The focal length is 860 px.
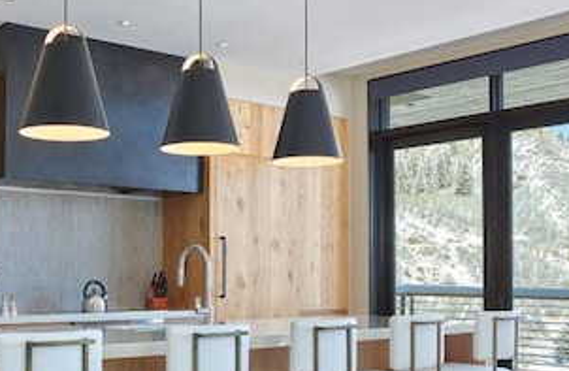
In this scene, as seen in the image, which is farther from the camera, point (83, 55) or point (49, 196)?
point (49, 196)

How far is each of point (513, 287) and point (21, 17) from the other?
12.7 ft

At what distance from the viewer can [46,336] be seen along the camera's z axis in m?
2.51

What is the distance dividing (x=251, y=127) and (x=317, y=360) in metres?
3.64

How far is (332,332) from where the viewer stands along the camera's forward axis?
11.5 ft

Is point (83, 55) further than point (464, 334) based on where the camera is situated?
No

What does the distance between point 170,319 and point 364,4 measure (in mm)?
2421

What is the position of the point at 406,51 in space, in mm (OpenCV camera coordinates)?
(864, -965, 6513)

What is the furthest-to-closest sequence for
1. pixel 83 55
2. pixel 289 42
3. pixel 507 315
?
1. pixel 289 42
2. pixel 507 315
3. pixel 83 55

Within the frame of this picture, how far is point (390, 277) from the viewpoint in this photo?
7.26 meters

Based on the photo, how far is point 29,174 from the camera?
17.7 ft

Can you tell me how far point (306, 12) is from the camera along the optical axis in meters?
5.56

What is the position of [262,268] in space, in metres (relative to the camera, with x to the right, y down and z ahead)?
(-0.17, 0.64, 6.69)

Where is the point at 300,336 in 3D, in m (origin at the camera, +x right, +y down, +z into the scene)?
(0.06, 0.59, 3.41)

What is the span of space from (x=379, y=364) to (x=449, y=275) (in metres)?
2.36

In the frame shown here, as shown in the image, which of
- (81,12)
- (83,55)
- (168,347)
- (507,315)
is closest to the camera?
(168,347)

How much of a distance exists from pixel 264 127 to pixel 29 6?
7.79 feet

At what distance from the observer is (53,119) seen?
3.43m

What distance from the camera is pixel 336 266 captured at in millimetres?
7289

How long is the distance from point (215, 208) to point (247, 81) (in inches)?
44.0

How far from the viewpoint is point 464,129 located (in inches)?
269

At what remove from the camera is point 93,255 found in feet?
20.8

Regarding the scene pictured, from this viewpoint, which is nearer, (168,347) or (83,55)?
(168,347)
